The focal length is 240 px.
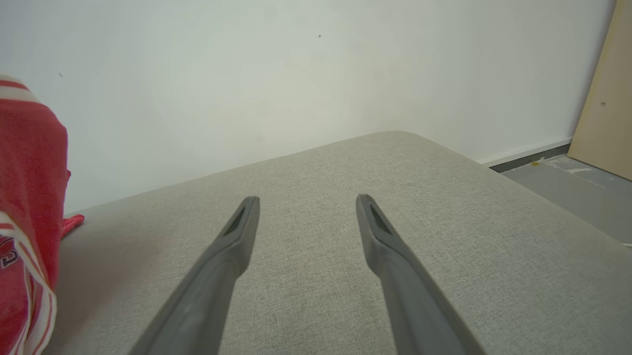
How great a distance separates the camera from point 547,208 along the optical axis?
257 mm

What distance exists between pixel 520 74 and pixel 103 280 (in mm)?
1045

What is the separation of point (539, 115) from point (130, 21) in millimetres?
1164

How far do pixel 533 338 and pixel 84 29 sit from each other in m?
0.823

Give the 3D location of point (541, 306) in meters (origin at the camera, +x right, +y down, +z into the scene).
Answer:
(0.167, 0.083, 0.173)

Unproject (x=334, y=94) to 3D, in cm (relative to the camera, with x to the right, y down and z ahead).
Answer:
(4.4, -26.2, 62.2)

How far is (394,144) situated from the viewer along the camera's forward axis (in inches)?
17.63

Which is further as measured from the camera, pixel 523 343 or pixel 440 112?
pixel 440 112

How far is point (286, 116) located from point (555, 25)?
806 mm

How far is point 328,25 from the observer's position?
1.803 ft

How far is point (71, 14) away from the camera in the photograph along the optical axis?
44.7 cm

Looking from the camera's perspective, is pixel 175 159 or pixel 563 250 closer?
pixel 563 250

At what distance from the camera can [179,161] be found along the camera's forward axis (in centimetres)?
62.3

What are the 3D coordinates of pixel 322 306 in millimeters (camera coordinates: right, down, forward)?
(4, 91, 199)

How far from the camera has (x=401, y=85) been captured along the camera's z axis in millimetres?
644

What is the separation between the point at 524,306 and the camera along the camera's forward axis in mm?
175

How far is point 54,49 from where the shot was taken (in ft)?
1.525

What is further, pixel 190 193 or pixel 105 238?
pixel 190 193

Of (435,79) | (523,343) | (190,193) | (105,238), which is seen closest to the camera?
(523,343)

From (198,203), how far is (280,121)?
0.346 meters

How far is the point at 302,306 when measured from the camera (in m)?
0.201

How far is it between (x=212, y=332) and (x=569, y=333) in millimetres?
226

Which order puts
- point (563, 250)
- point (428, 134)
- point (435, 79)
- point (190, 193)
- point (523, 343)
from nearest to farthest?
point (523, 343)
point (563, 250)
point (190, 193)
point (435, 79)
point (428, 134)
